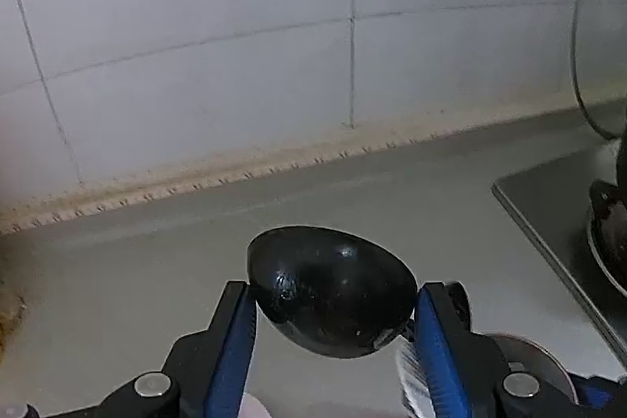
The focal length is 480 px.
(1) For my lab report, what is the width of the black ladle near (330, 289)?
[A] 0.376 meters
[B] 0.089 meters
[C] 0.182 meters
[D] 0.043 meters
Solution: [D]
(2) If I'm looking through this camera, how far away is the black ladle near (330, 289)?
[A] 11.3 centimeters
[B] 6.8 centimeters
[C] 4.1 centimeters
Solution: [A]
